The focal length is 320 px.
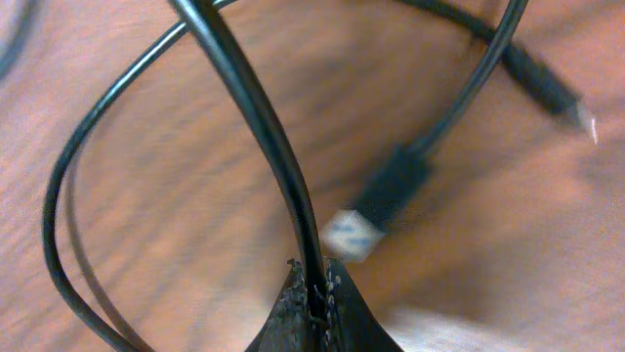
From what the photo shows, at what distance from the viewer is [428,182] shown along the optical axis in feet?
0.331

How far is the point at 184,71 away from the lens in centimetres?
12.4

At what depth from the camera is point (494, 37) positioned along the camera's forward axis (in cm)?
9.7

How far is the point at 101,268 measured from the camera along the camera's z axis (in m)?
0.128

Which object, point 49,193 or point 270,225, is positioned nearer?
point 270,225

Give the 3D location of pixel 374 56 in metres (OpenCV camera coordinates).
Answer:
(0.022, -0.040, 0.107)

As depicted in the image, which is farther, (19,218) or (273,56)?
(19,218)

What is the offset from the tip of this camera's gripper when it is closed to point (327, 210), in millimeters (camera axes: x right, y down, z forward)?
(6, -23, 13)

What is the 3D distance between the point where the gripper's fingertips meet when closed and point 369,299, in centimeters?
2.2

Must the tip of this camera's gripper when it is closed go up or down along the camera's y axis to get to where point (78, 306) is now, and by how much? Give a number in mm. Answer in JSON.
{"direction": "down", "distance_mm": 19}

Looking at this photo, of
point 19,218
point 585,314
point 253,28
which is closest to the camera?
point 585,314

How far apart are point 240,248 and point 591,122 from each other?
11.6 cm

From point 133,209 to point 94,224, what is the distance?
0.065 feet

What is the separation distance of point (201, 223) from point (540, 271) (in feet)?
0.365

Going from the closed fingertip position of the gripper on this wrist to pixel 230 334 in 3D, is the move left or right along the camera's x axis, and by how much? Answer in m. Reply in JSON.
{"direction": "left", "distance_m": 0.028}

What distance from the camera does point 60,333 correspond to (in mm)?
130

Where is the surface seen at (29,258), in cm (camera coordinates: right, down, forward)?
(-12.2, 3.7, 13.6)

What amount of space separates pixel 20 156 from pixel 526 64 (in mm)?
203

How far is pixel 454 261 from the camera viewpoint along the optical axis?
98 mm

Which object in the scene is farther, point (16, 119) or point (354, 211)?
point (16, 119)

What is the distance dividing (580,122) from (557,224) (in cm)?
3.0

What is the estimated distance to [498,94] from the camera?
0.318 feet

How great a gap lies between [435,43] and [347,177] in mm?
52

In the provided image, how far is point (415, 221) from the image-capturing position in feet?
0.332

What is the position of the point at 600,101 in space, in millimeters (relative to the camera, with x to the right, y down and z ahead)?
(83, -21, 90)

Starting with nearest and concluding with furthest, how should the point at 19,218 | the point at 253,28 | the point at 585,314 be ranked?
the point at 585,314, the point at 253,28, the point at 19,218

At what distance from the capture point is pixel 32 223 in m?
0.137
